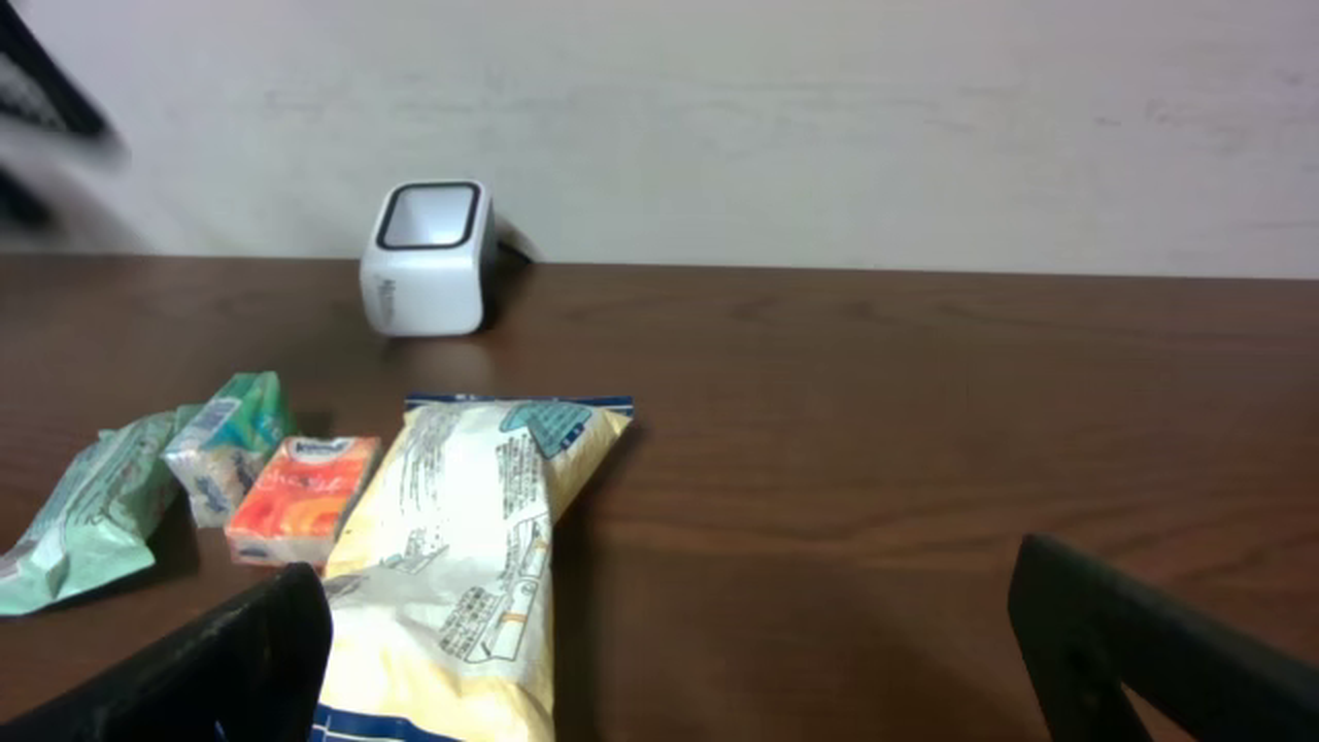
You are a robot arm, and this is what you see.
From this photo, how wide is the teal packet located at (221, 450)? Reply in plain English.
The physical width of the teal packet located at (221, 450) comes out to 39 millimeters.
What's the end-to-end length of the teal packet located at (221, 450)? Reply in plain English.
In the real world, the longest dimension of the teal packet located at (221, 450) is about 74 millimeters.
